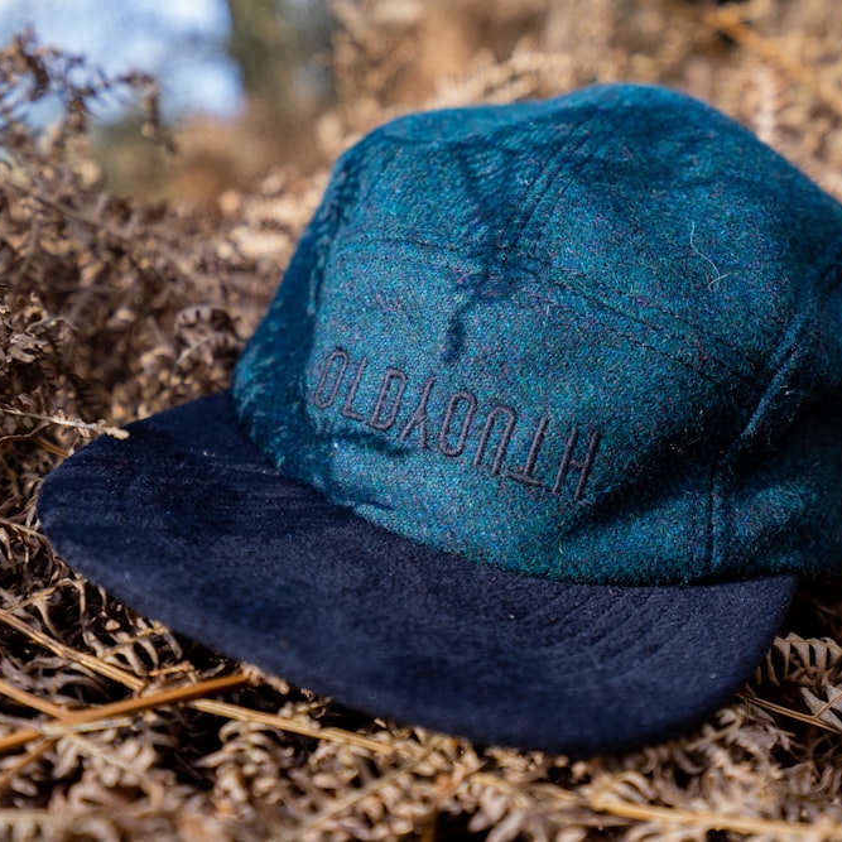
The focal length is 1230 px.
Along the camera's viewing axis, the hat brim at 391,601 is thirty centimetres out.
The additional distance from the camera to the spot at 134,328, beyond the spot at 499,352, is eleven centimetres.
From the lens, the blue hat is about thirty-two centimetres away.
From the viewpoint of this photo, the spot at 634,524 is thirty-three centimetres away.
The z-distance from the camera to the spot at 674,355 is thirty-two centimetres.
